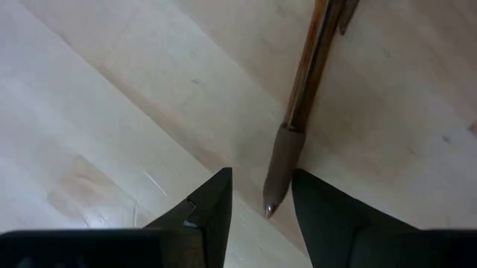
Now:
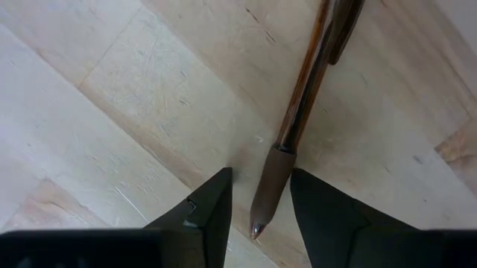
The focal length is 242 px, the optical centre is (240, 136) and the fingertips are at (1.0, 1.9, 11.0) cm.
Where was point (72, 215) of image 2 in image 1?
[103, 189]
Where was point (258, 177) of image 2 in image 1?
[269, 155]
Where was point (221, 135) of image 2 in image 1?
[233, 114]
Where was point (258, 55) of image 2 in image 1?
[268, 29]
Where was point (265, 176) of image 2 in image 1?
[276, 155]
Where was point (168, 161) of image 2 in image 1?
[184, 139]
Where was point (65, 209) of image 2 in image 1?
[96, 183]
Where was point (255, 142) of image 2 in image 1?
[266, 120]
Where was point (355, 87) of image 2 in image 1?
[372, 58]
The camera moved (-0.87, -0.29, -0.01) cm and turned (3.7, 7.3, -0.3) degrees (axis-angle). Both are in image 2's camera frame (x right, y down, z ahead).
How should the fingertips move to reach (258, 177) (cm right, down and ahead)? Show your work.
In image 1: (269, 155)
Lens distortion: small
Without the rotation = (269, 155) rotated by (-3.7, -7.3, 0.3) degrees = (238, 171)
Parallax in x = 238 - 258 = -20 px
Pixels from centre = 238 - 240 = -2 px
Depth = (focal length * move right - pixels from centre * move ahead) / parallax = (242 * (-0.87) - (-2) * (-0.01)) / (-20) = (-210.54 - 0.02) / (-20) = -210.56 / (-20) = 10.5 cm
Right of the camera = (x - centre x) * depth / focal length = (258 - 240) * 10.5 / 242 = 0.8 cm
Down from the camera = (y - centre y) * depth / focal length = (177 - 136) * 10.5 / 242 = 1.8 cm
Offset = (right, down, depth) - fingertips = (0.8, 1.8, 10.5) - (1.0, 1.9, 11.0) = (-0.2, -0.1, -0.5) cm
Would the fingertips close on that exact spot? yes
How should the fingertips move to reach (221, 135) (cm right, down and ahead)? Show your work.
In image 1: (233, 114)
Lens distortion: small
Without the rotation = (233, 114) rotated by (-3.7, -7.3, 0.3) degrees = (202, 129)
Parallax in x = 202 - 221 = -19 px
Pixels from centre = 202 - 240 = -38 px
Depth = (focal length * move right - pixels from centre * move ahead) / parallax = (242 * (-0.87) - (-38) * (-0.01)) / (-19) = (-210.54 - 0.38) / (-19) = -210.92 / (-19) = 11.1 cm
Right of the camera = (x - centre x) * depth / focal length = (221 - 240) * 11.1 / 242 = -0.9 cm
Down from the camera = (y - centre y) * depth / focal length = (135 - 136) * 11.1 / 242 = 0.0 cm
Offset = (right, down, depth) - fingertips = (-0.9, 0.0, 11.1) - (1.0, 1.9, 11.0) = (-1.9, -1.9, 0.1) cm
Would the fingertips close on that exact spot? maybe
